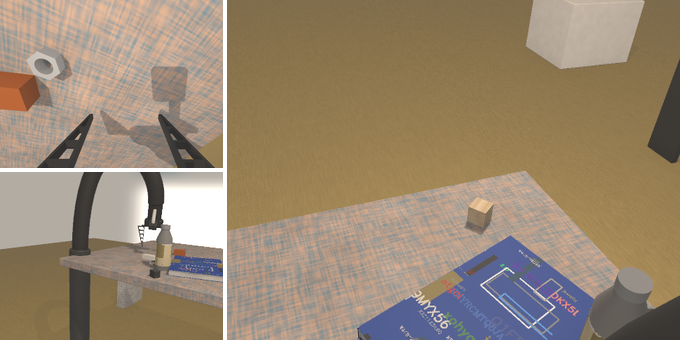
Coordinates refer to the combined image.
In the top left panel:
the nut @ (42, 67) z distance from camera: 13 centimeters.
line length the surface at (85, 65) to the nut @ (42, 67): 4 centimeters.
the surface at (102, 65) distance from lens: 13 centimeters.
